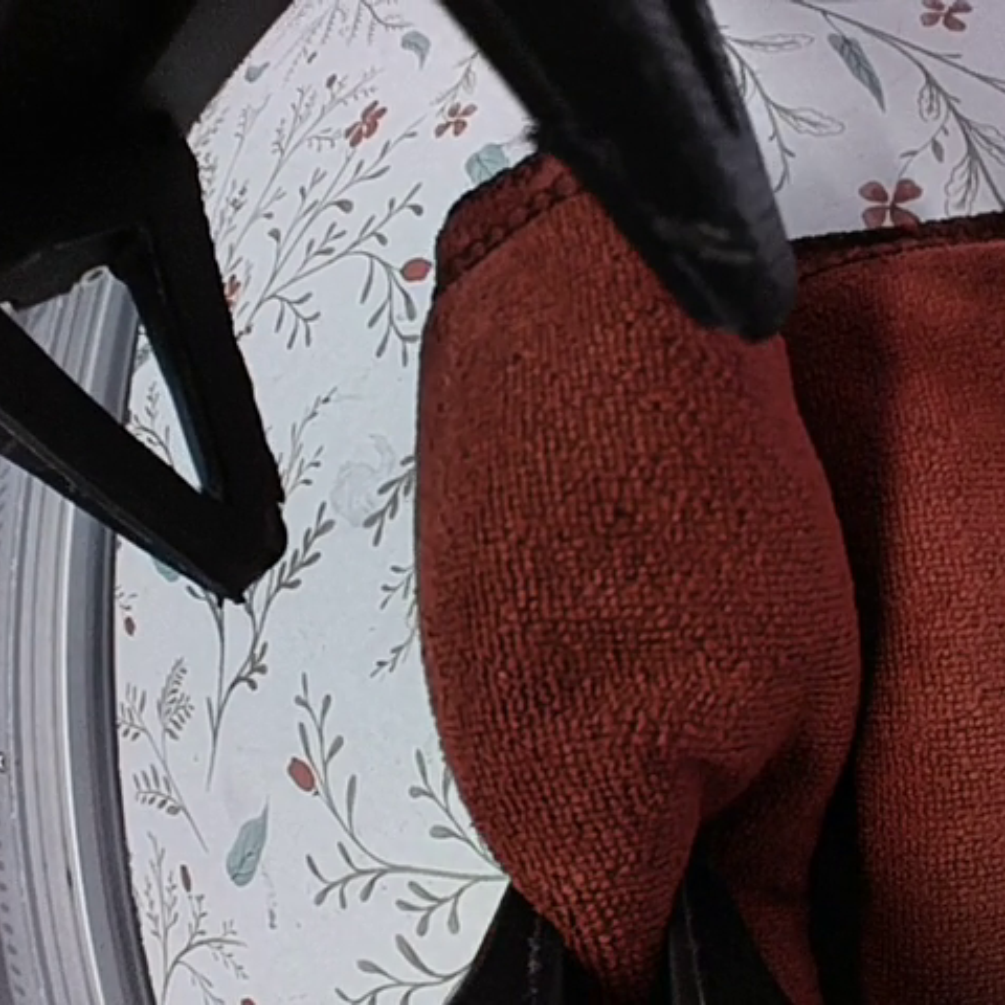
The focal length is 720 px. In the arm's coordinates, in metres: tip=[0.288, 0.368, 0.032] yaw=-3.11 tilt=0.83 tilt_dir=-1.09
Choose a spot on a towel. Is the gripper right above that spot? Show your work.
Towel: pixel (878, 601)
Spot straight below the gripper: (617, 862)
Offset right in the picture ≈ 0.038 m
Offset up in the picture ≈ 0.035 m
Picture right, in the arm's axes = (cos(yaw), sin(yaw)) = (cos(-3.11), sin(-3.11)) = (-1.000, -0.032)
Picture up, in the arm's axes = (-sin(yaw), cos(yaw)) = (0.032, -1.000)
Move = offset right × picture right + offset up × picture up = 0.038 × (-1.000, -0.032) + 0.035 × (0.032, -1.000) = (-0.037, -0.036) m
Target = tip + move = (0.288, 0.368) + (-0.037, -0.036) = (0.251, 0.332) m
Distance to move = √((-0.037)² + (-0.036)²) = 0.052 m
Lined up (within 0.02 m)? 0.052 ≥ 0.02, so no
